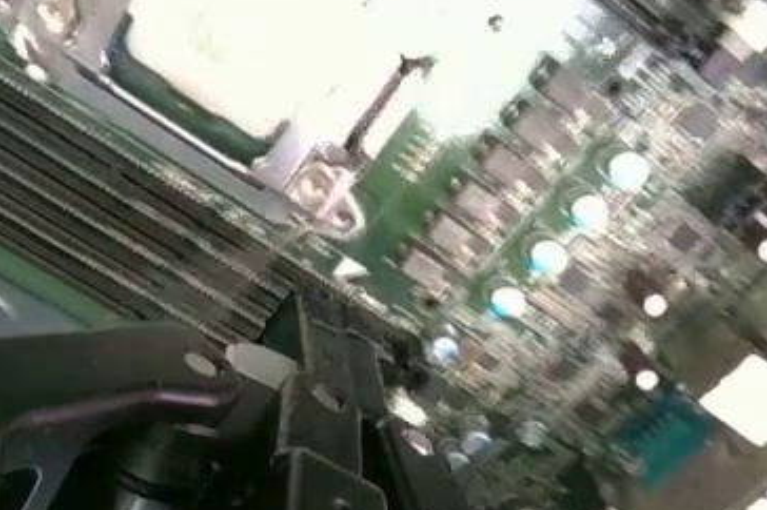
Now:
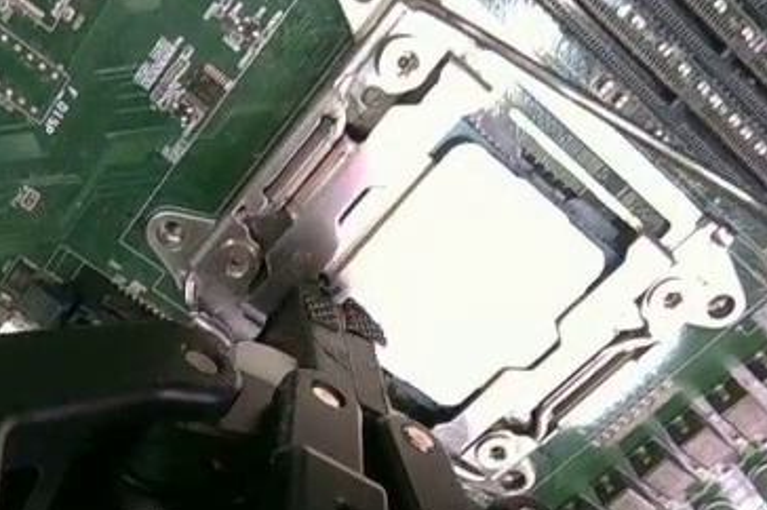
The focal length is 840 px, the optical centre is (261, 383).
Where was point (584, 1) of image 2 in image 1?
out of view
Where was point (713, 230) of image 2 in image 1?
out of view
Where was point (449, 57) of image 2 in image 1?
out of view
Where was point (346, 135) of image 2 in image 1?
out of view
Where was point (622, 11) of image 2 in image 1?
out of view
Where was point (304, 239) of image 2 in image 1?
out of view
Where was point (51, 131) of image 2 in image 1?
out of view
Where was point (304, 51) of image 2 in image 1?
out of view
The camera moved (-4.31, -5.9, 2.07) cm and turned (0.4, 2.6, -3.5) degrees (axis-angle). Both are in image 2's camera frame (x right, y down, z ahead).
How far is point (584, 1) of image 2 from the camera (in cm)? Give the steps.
Match in image 1: out of view, so can't triangulate
Depth by eye ≈ 13.6 cm
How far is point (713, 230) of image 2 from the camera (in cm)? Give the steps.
Match in image 1: out of view, so can't triangulate
Depth by eye ≈ 15.4 cm
